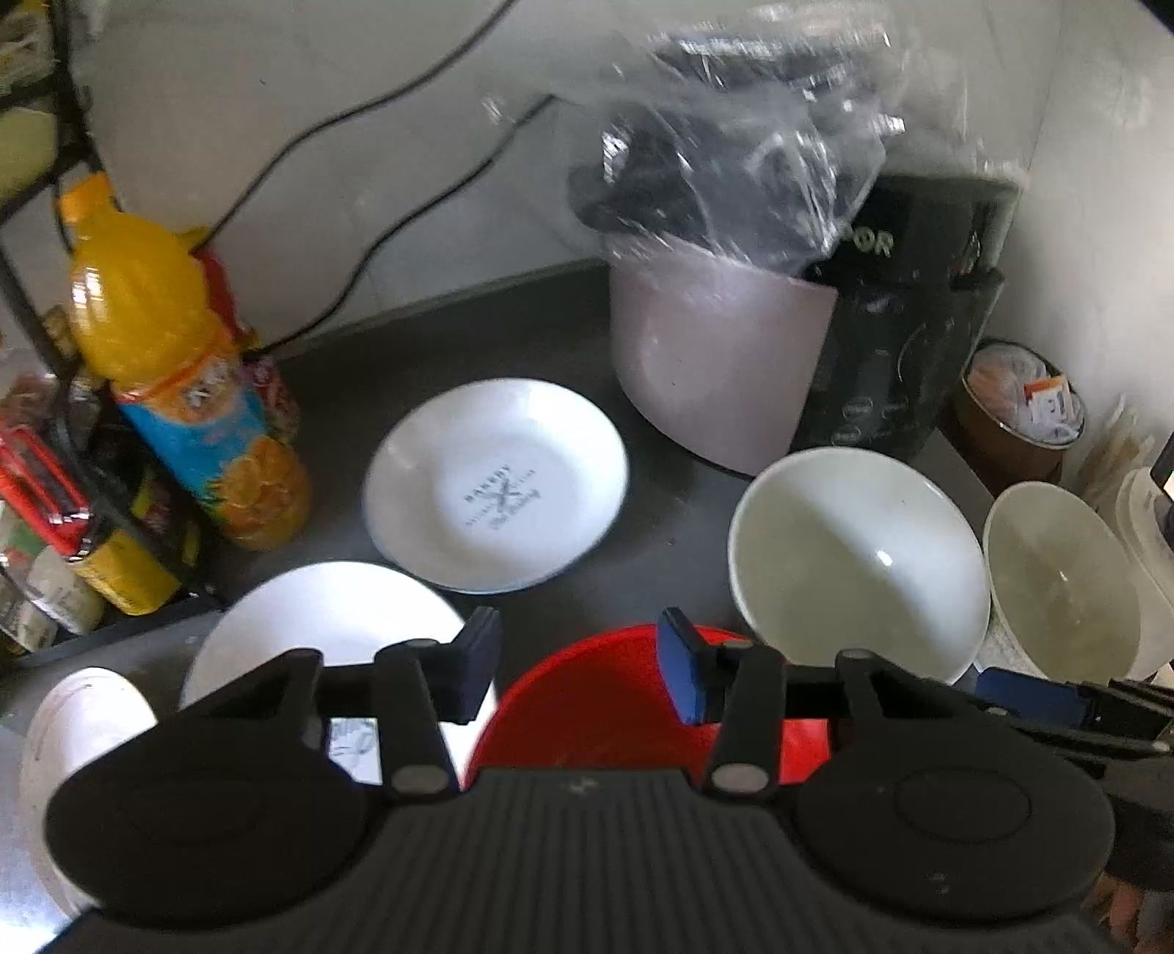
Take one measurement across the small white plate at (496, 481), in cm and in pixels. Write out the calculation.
True size ≈ 17.5 cm
Edges: (363, 510), (628, 462)
Size in pixels = √((628 − 363)² + (510 − 462)²) = 269 px
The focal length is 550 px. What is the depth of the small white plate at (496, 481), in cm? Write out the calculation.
Depth = focal length × true size / size in pixels = 550 × 17.5 / 269 = 35.8 cm
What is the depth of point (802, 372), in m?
0.26
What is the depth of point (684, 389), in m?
0.32
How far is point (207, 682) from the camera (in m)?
0.26
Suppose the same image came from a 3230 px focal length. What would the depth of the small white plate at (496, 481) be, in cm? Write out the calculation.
Depth = focal length × true size / size in pixels = 3230 × 17.5 / 269 = 210.1 cm
